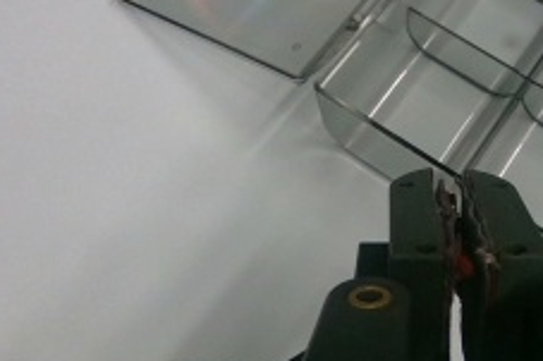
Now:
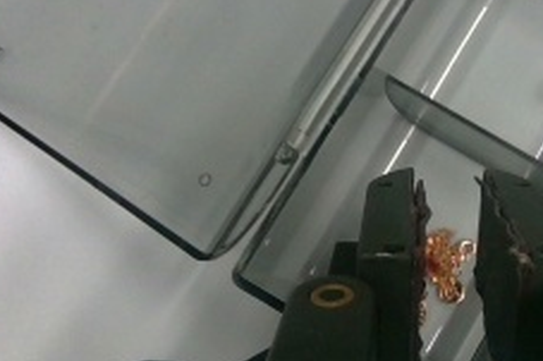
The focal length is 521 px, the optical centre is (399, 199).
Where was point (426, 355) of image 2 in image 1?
hidden
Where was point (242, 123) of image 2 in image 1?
[311, 44]
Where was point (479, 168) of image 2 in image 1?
[464, 82]
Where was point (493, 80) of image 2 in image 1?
[476, 30]
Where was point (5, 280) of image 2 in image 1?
[145, 125]
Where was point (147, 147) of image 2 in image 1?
[248, 53]
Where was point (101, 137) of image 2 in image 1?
[219, 45]
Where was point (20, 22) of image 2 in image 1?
out of view
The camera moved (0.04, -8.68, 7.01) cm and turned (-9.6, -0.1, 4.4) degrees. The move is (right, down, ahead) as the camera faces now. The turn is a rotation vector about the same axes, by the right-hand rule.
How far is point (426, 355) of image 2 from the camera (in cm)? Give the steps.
Same point in image 1: hidden, so can't triangulate
Depth ≈ 15.1 cm
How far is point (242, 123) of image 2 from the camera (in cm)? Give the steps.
Same point in image 1: (311, 44)
Lens distortion: small
Corrected for the turn = (311, 44) rotated by (9.6, 0.1, -4.4) degrees = (290, -49)
Shift in y = -49 − 123 = -172 px
Pixels from centre = -49 − 199 = -248 px
Depth = (focal length × move down − pixels from centre × move ahead) ÷ shift = (521 × (-8.68) − (-248) × 7.01) ÷ (-172) = (-4522.28 − (-1738.48)) ÷ (-172) = -2783.8 ÷ (-172) = 16.2 cm
